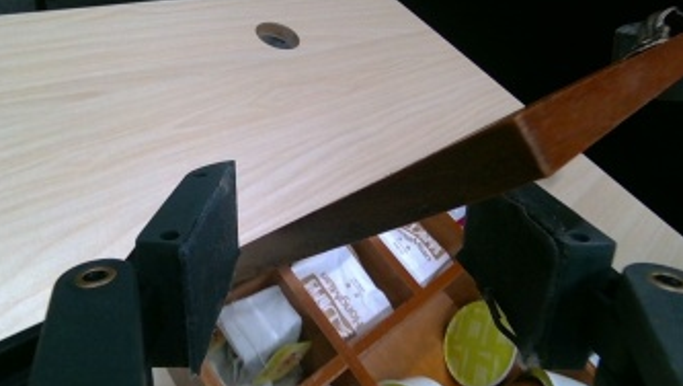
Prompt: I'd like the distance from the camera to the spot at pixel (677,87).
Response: 223 mm

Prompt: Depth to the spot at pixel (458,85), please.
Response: 548 mm

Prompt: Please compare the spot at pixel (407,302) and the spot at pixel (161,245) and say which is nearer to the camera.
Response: the spot at pixel (161,245)

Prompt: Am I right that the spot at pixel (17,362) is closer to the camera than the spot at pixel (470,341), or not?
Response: yes

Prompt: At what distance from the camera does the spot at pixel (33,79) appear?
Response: 321 mm

